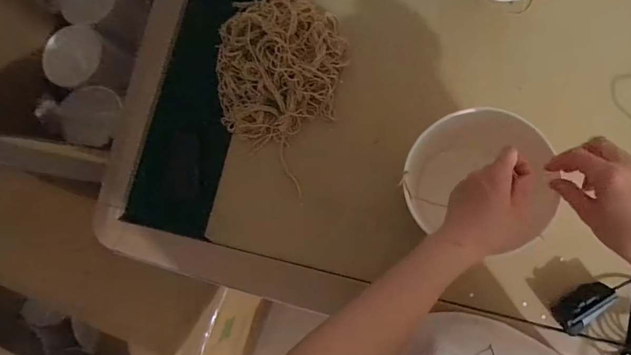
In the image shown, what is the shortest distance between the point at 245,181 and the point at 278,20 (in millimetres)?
234

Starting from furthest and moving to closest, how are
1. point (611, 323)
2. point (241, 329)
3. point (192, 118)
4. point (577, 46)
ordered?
1. point (241, 329)
2. point (192, 118)
3. point (577, 46)
4. point (611, 323)

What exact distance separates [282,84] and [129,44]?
75.9 centimetres

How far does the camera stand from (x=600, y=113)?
50.7 centimetres

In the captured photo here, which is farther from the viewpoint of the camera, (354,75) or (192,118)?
(192,118)

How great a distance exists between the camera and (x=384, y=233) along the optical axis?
1.814ft

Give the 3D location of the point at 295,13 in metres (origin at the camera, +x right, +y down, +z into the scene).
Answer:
(-0.025, -0.230, 0.555)

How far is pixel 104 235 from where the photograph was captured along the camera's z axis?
625 mm

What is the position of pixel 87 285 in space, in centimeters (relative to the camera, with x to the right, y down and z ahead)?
(-59.2, 28.5, 112.6)

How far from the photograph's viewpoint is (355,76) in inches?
22.43

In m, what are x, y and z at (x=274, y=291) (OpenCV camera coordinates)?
(-0.052, 0.156, 0.542)

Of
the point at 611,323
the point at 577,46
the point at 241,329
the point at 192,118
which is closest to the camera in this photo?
the point at 611,323

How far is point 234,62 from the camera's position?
59.2 centimetres

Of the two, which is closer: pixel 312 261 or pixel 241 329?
pixel 312 261

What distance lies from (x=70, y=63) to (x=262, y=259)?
0.833 m

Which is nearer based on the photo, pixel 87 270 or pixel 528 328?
pixel 528 328

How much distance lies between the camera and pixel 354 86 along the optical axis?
0.572m

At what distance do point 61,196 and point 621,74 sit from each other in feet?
4.275

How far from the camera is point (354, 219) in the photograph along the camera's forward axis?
1.856 feet

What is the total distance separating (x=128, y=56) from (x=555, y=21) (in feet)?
3.439

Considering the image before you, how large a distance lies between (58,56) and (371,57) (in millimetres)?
876

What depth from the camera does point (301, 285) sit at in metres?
0.541

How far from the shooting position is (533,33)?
0.542 m
